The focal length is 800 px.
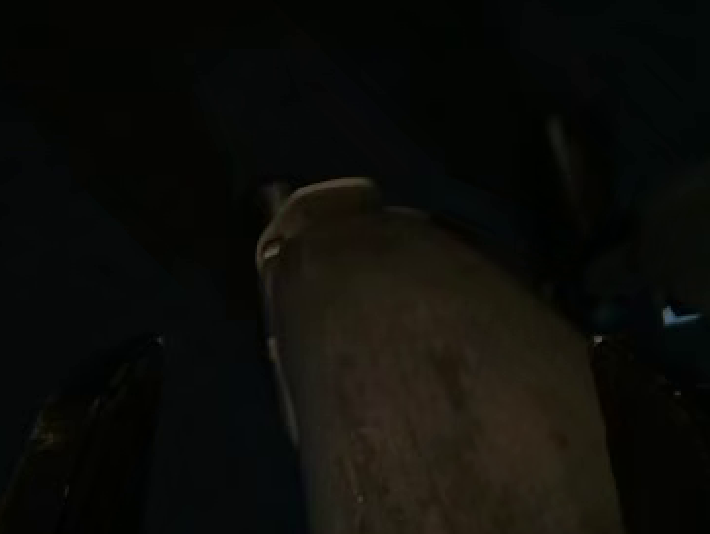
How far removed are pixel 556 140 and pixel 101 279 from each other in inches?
15.27

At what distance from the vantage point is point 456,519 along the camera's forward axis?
11.9 centimetres

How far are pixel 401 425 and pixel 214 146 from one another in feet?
1.70

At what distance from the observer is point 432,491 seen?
125 mm

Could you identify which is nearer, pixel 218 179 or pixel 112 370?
pixel 112 370

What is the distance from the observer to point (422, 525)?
0.12 metres

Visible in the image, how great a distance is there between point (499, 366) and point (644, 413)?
0.185 feet

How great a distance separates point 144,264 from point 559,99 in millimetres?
366

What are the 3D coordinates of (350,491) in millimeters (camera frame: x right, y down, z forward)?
(-1, 38, 135)

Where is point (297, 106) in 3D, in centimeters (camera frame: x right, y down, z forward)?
(-4.7, -12.6, 63.6)

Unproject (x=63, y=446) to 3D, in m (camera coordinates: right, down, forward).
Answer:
(-0.029, 0.018, 0.077)

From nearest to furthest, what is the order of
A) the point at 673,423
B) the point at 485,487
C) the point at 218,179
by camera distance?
1. the point at 673,423
2. the point at 485,487
3. the point at 218,179

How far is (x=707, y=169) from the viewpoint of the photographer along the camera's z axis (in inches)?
16.01

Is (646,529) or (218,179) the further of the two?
(218,179)

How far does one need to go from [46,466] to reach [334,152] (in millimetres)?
579

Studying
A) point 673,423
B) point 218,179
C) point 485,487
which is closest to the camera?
point 673,423

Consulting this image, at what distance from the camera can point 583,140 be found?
0.68 meters

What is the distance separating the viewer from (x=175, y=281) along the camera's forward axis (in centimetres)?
63.5

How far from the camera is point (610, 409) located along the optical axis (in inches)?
4.00

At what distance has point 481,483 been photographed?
0.407 feet

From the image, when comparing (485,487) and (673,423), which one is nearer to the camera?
(673,423)

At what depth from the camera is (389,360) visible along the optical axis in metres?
0.15

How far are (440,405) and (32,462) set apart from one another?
0.259 feet
